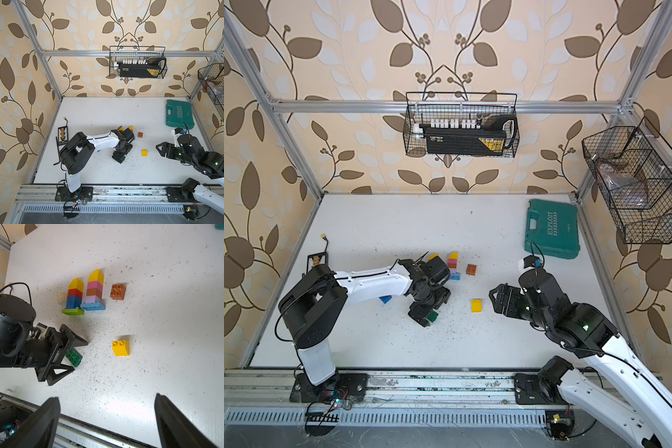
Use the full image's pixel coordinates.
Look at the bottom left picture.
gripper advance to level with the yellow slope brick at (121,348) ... 0.174 m
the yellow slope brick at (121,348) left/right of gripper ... right
